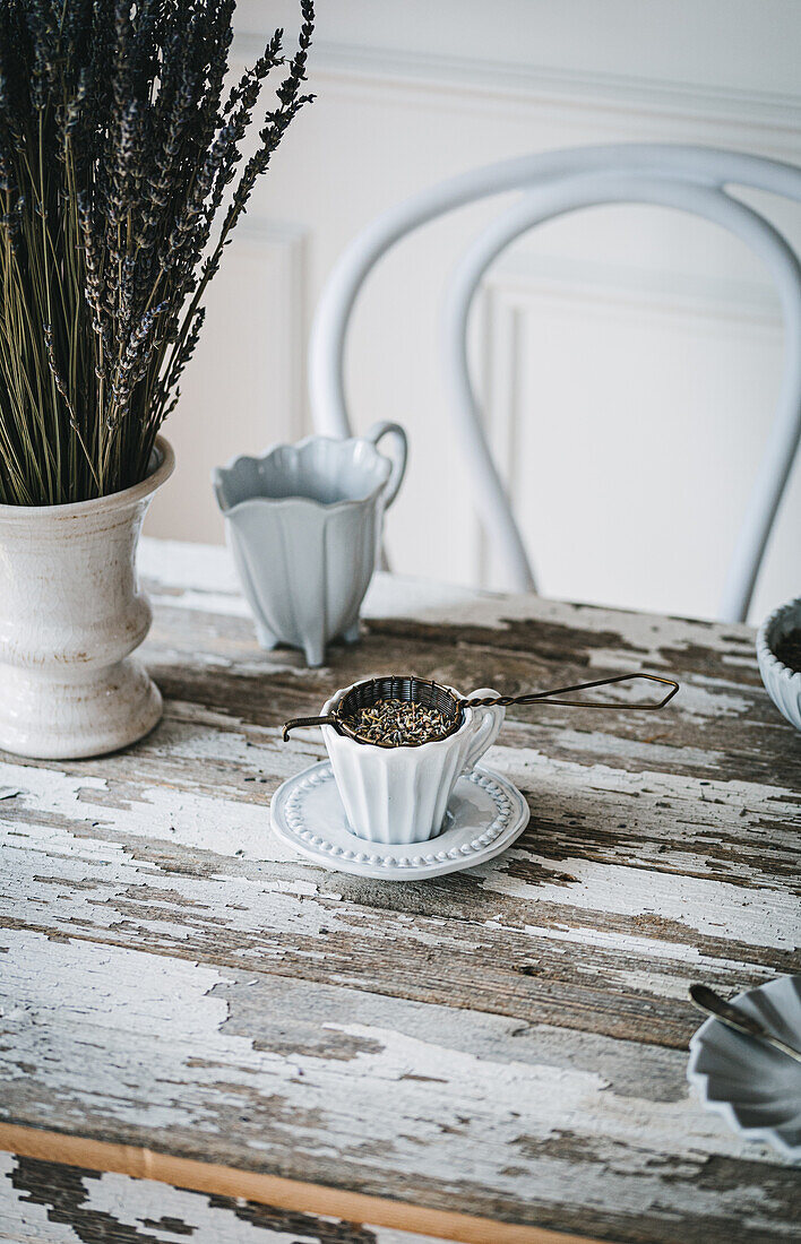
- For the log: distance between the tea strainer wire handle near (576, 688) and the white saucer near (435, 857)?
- roughly 5.4 inches
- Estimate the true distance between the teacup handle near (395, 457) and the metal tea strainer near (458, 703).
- roughly 13.1 inches
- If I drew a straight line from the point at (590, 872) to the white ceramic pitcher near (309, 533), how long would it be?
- roughly 11.0 inches
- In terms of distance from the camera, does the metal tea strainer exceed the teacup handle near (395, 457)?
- no
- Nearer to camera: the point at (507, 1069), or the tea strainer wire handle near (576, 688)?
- the point at (507, 1069)
